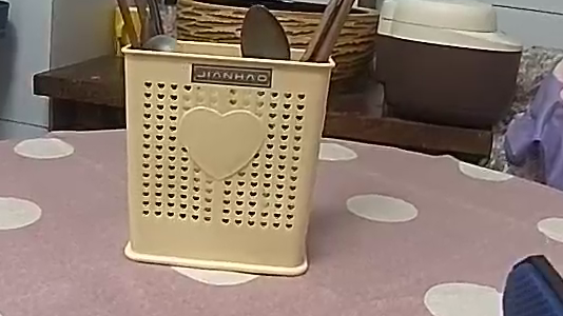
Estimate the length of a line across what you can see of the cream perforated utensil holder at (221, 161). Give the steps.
True size ≈ 12.8 cm
Edge pixels: (129, 146), (316, 166)
Apparent size = √((316 - 129)² + (166 - 146)²) = 188 px
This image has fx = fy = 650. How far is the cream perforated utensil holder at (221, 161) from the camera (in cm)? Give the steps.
Distance = focal length × true size / apparent size = 650 × 12.8 / 188 = 44.3 cm
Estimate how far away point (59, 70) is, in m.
1.179
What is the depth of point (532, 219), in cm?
57.1
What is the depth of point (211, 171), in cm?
43.6
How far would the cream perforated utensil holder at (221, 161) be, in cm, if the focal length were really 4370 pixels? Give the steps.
Distance = focal length × true size / apparent size = 4370 × 12.8 / 188 = 297.5 cm
